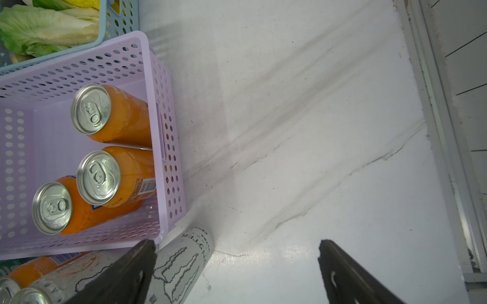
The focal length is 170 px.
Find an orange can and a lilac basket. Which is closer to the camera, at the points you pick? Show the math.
Orange can: pixel (115, 181), depth ≈ 17.8 cm
Lilac basket: pixel (44, 148), depth ≈ 34.1 cm
Depths: 17.8 < 34.1
Closer to the camera: orange can
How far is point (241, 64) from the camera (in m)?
0.281
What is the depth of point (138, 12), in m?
0.321
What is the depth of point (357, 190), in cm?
24.1
